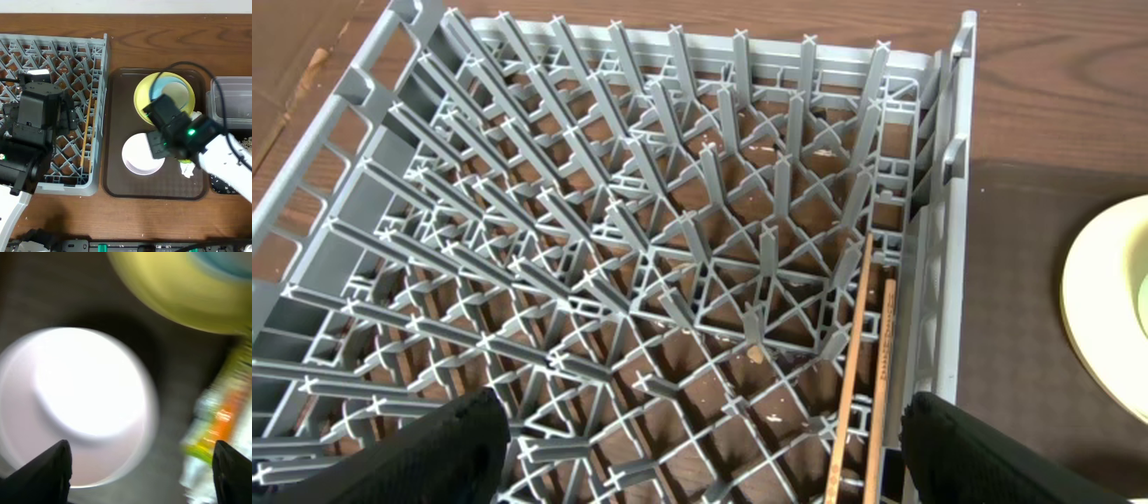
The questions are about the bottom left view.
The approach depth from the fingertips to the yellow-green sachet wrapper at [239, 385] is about 9 cm.
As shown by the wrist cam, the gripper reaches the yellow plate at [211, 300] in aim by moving up.
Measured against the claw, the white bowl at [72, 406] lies left.
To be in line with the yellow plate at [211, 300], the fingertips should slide 6 cm to the right.
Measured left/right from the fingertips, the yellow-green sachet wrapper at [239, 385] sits 8 cm to the right.
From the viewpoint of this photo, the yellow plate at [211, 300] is 19 cm away.
